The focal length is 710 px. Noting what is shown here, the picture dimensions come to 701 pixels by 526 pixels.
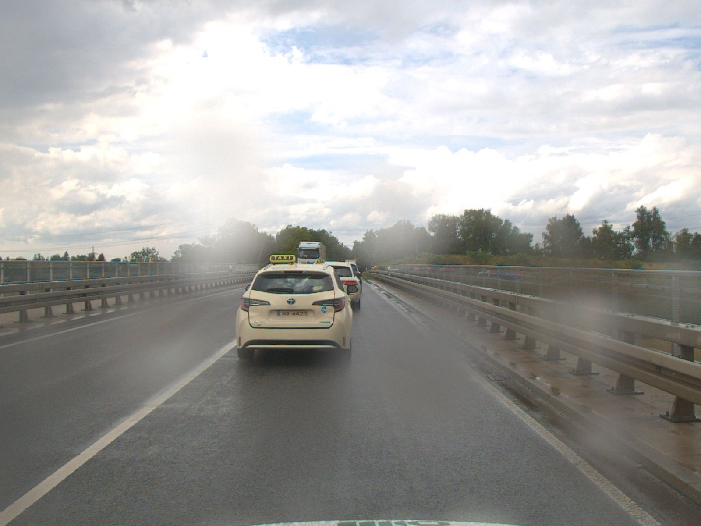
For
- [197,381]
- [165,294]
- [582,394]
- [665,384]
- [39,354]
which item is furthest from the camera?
[165,294]

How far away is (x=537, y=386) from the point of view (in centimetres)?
849

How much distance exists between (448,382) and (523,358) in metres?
2.03

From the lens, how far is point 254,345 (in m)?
10.1

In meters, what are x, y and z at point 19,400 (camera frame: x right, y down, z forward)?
(-3.53, 1.40, 7.58)

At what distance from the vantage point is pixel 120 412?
7.02 meters

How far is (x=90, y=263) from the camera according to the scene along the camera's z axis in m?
28.8

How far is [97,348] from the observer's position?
39.9ft

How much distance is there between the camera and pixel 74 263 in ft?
89.2

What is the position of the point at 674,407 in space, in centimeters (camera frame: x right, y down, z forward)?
(308, 131, 671)

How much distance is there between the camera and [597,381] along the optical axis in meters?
8.36

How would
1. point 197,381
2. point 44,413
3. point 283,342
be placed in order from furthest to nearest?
point 283,342 > point 197,381 > point 44,413

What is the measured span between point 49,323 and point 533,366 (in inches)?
437

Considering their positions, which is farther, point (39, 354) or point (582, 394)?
point (39, 354)

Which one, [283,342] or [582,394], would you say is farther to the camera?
[283,342]

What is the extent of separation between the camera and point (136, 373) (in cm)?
956

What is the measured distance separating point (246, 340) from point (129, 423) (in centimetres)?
350

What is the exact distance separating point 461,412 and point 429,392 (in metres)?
1.07

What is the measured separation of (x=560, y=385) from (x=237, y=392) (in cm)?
375

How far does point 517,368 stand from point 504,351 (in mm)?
1566

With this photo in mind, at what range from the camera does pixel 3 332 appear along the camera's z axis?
13887 millimetres

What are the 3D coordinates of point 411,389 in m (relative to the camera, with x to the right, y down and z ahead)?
(0.71, 1.42, 8.31)

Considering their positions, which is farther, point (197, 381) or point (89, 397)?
point (197, 381)
